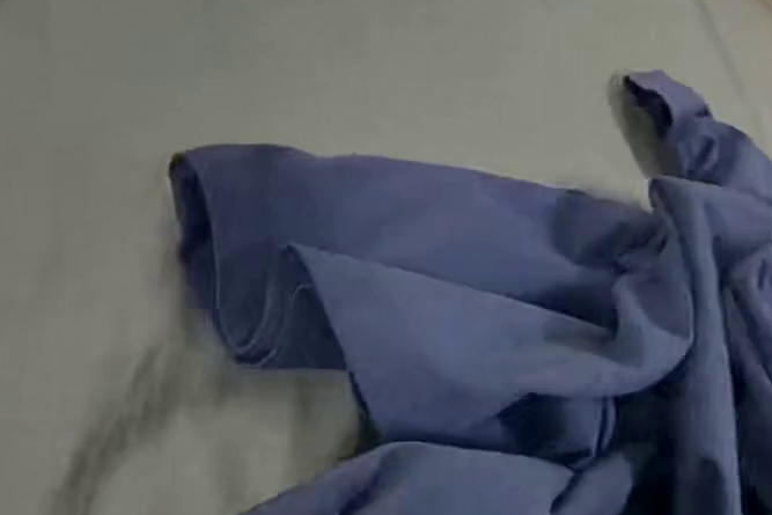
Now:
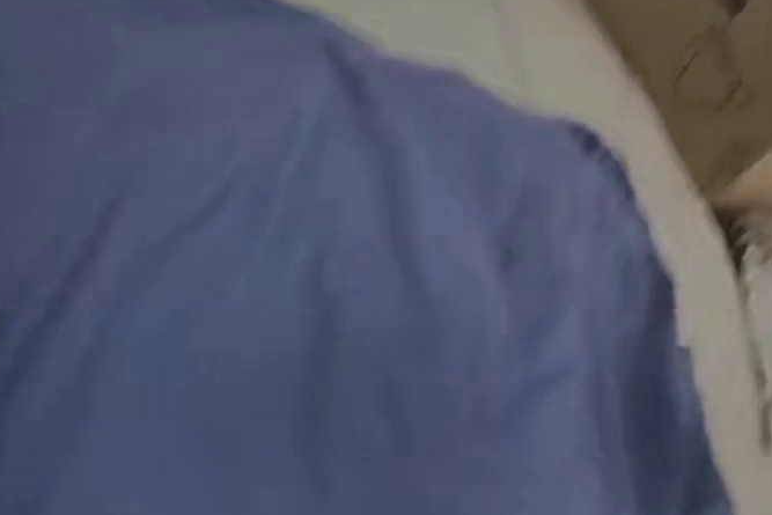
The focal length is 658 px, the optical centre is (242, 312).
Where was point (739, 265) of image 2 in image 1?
out of view
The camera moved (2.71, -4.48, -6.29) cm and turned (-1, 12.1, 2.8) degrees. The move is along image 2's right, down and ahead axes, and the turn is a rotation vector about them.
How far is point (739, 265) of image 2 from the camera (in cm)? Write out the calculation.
Same point in image 1: out of view, so can't triangulate
Estimated depth: about 68.8 cm
